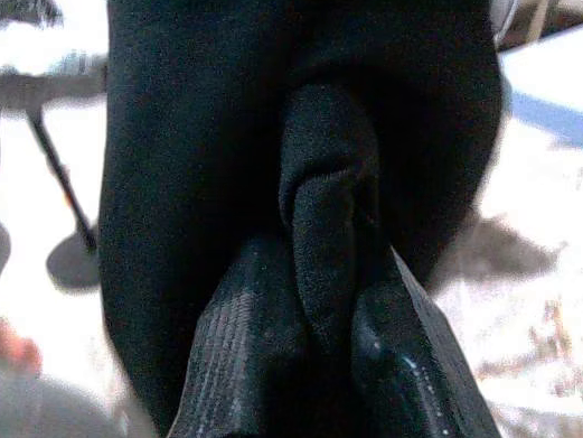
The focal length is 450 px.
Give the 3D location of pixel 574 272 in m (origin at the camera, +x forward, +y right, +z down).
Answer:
(1.158, 0.704, 0.133)

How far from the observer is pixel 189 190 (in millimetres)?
81

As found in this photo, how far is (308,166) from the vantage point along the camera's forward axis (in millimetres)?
68

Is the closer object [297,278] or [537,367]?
[297,278]

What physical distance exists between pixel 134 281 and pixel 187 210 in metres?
0.02

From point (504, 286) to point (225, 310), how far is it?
120.3cm

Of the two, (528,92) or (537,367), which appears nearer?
(528,92)

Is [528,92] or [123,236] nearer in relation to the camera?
[123,236]

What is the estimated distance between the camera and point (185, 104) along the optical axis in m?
0.08

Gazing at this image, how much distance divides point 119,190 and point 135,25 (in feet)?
0.10

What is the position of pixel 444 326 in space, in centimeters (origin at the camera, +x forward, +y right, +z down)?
(6.5, 2.1, 1.5)

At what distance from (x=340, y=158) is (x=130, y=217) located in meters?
0.04

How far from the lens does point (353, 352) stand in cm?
6.2

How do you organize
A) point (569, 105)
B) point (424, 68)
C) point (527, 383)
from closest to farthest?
1. point (424, 68)
2. point (569, 105)
3. point (527, 383)

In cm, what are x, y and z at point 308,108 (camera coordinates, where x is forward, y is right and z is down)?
(7.7, 0.3, -1.9)

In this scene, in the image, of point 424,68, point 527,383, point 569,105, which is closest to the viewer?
point 424,68

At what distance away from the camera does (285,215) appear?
71 mm

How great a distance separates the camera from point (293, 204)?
7.0 centimetres

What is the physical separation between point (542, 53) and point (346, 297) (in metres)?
0.56

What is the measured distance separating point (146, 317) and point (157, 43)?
0.05 m

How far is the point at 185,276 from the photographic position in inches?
3.28

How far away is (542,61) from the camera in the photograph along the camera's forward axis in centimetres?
50.1

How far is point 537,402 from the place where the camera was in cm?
85.4
